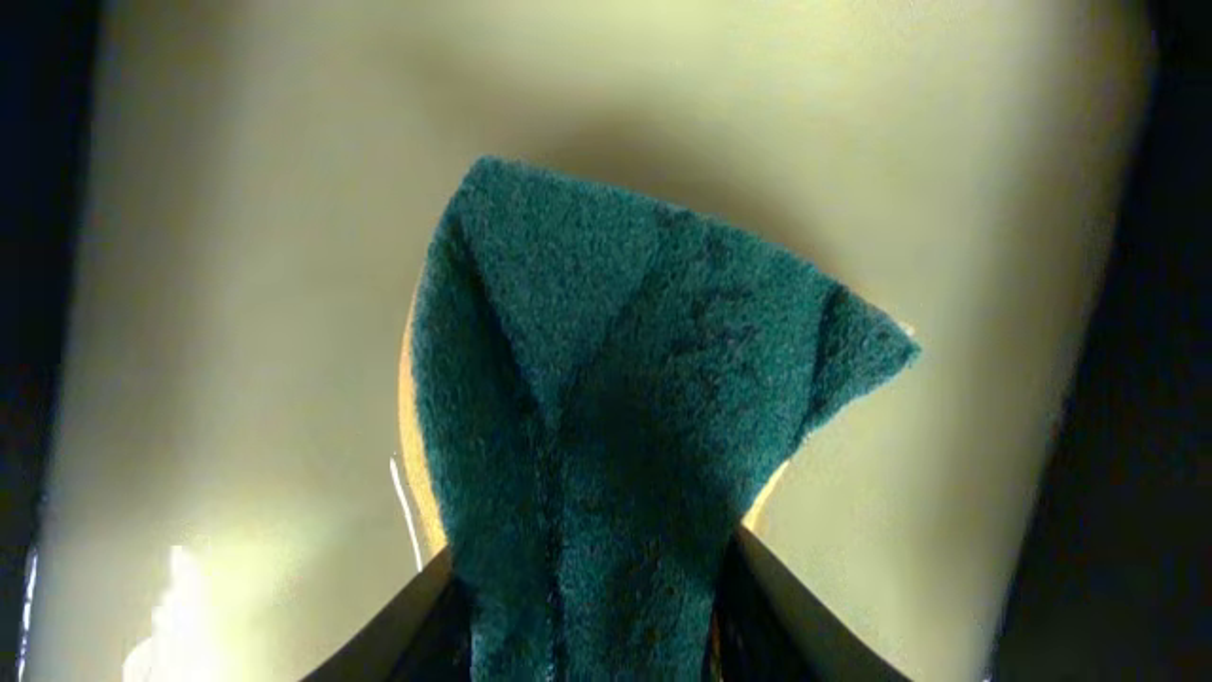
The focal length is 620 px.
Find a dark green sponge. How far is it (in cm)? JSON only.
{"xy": [606, 436], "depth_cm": 9.0}
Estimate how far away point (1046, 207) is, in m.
0.109
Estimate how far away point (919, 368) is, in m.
0.111
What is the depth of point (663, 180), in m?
0.105
